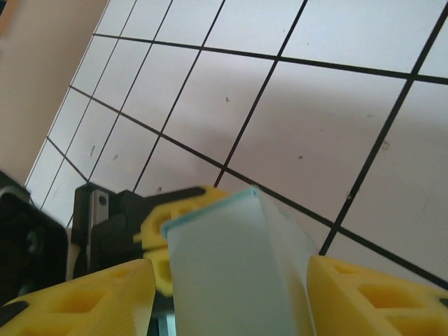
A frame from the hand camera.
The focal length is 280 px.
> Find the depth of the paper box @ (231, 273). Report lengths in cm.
8.5 centimetres
